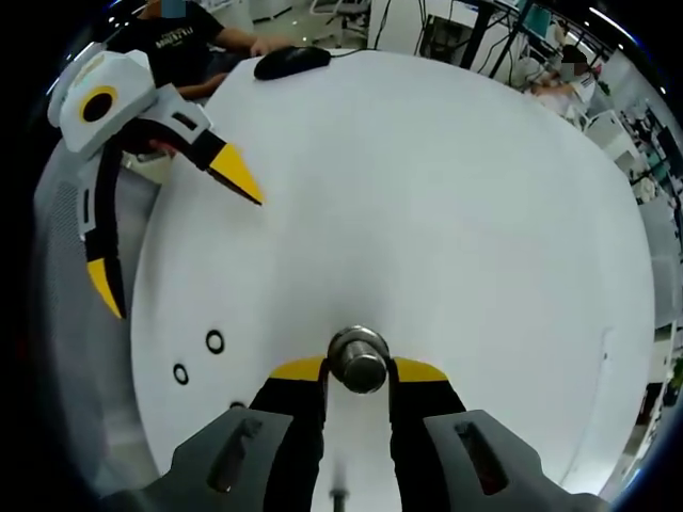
Checking: how far is point column 388, row 197 from my camera right now?
(a) 6.9cm
(b) 28.8cm
(c) 11.1cm
(d) 17.9cm
-> d
I'm checking: point column 331, row 447 further than 7.3cm from the camera?
(a) No
(b) Yes
-> b
How far is point column 324, row 202 away from point column 381, row 139?
(a) 8.9cm
(b) 5.5cm
(c) 2.1cm
(d) 3.4cm
-> a
Check which of point column 324, row 202 and point column 486, row 140 is farther from the camera.
(a) point column 486, row 140
(b) point column 324, row 202
-> a
